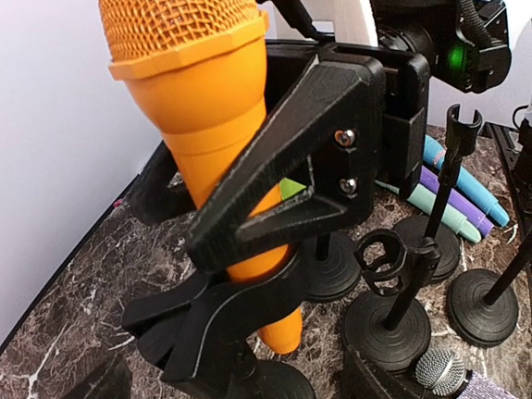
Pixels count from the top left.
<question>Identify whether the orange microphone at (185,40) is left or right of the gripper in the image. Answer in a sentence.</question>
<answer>To bring the tool in line with the orange microphone at (185,40), nudge it left.</answer>
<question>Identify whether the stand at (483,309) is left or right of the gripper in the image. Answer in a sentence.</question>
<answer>To bring the tool in line with the stand at (483,309), nudge it right.</answer>
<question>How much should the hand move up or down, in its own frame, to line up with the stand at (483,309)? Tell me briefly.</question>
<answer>Move 5.8 in down.</answer>
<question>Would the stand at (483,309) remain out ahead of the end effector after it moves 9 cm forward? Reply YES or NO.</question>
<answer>YES</answer>
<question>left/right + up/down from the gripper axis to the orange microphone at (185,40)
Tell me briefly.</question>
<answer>You'd move 0.5 in to the left and 3.7 in up.</answer>
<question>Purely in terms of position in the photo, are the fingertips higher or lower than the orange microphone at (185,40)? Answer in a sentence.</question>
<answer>In the photo, the fingertips appear lower than the orange microphone at (185,40).</answer>
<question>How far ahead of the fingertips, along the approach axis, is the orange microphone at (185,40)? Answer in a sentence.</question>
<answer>Counting only the direction the gripper points, the orange microphone at (185,40) is ahead of the jaw tips by 0.7 in.</answer>
